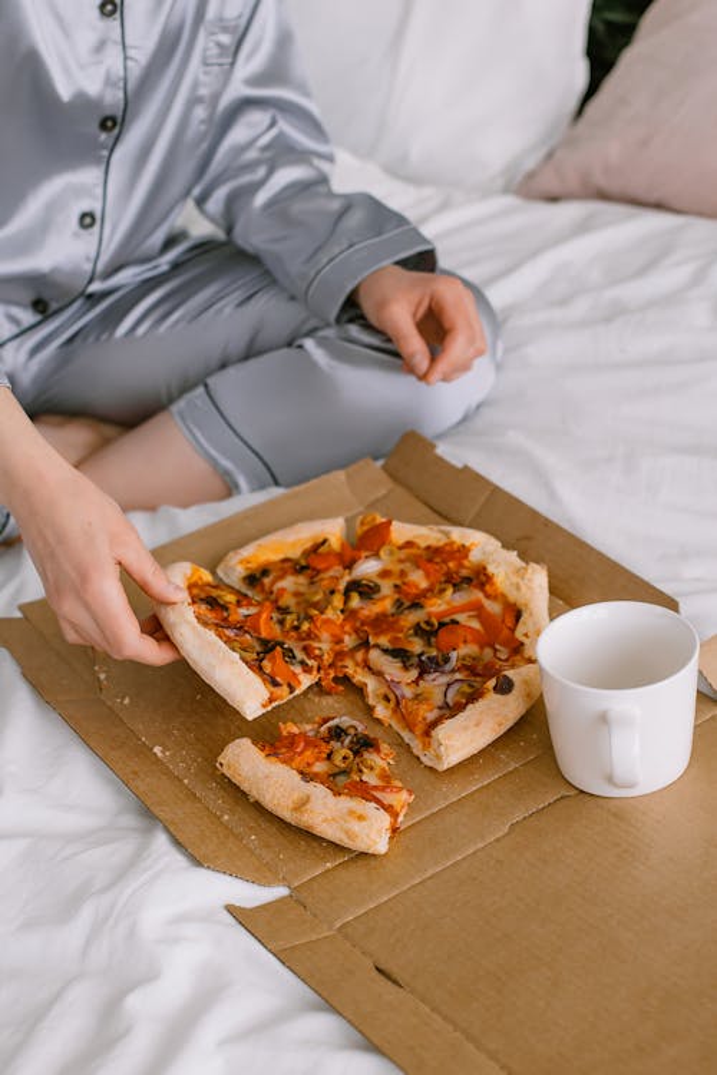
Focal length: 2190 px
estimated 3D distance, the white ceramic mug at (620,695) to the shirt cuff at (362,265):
2ft.
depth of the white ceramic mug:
4ft.
